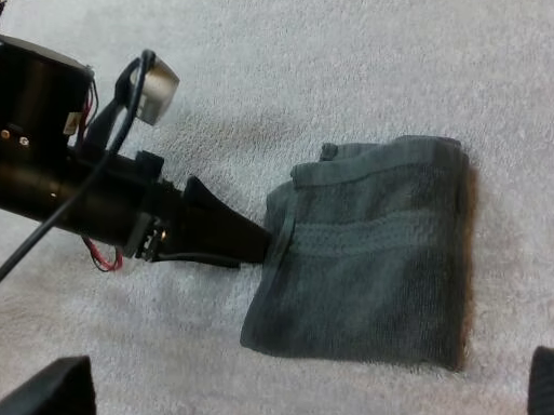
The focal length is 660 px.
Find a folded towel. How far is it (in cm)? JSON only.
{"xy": [383, 264], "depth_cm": 42.7}
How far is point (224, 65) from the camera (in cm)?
60.0
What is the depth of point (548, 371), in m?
0.10
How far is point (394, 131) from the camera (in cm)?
47.8
